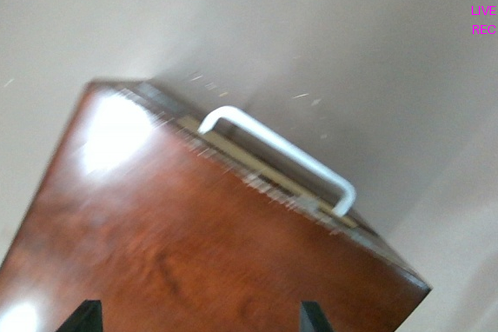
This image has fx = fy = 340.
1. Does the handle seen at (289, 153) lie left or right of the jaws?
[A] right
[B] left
A
